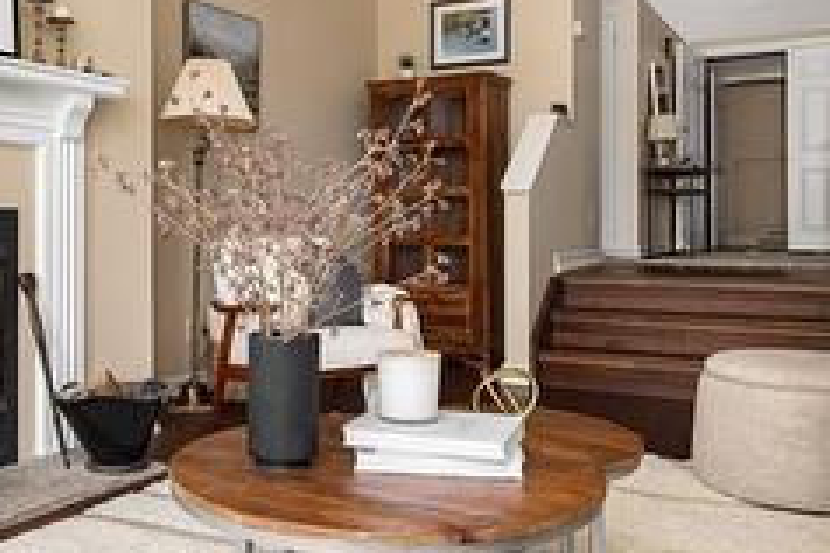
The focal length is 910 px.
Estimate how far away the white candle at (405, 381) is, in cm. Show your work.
Edges: (408, 350), (408, 422)
Physical size ≈ 12.7 cm
Size in the image = 422 − 350 = 72 px
Distance = focal length × physical size ÷ size in the image = 910 × 12.7 ÷ 72 = 160.5 cm
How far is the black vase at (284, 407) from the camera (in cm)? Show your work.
Edges: (282, 333), (282, 466)
Physical size ≈ 22.6 cm
Size in the image = 466 − 333 = 133 px
Distance = focal length × physical size ÷ size in the image = 910 × 22.6 ÷ 133 = 154.6 cm
